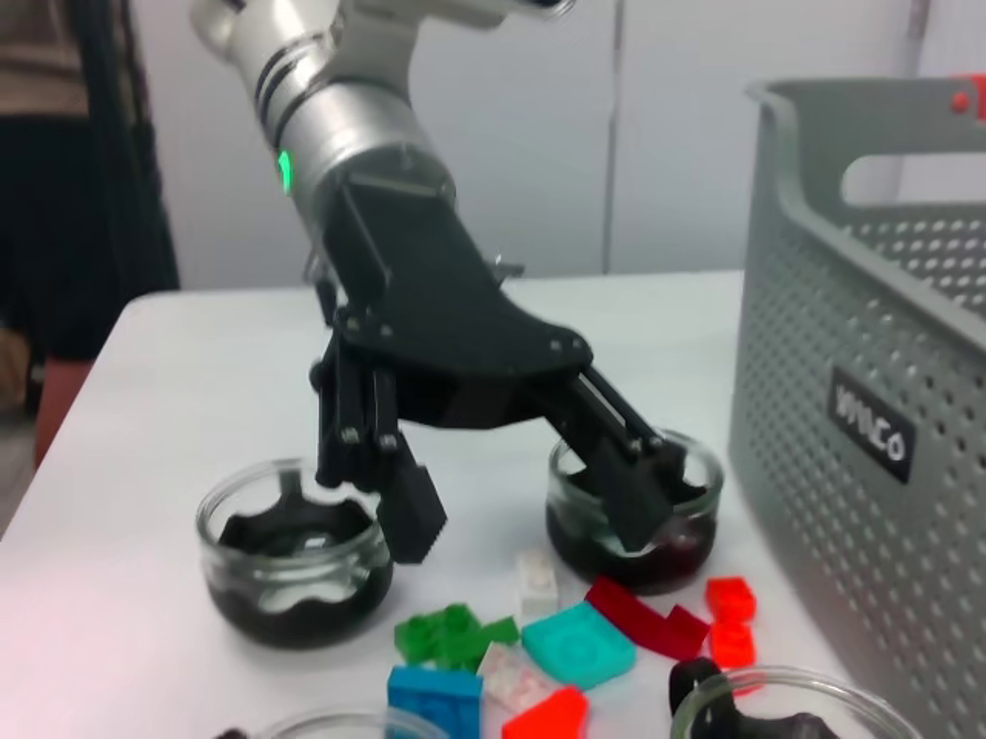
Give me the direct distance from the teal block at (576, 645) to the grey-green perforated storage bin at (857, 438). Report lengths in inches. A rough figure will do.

About 5 in.

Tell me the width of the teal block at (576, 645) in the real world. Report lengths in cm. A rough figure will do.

Probably around 3 cm.

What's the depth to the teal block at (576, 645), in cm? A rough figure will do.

I'd estimate 36 cm.

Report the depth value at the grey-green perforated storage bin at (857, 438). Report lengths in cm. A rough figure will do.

Roughly 33 cm.

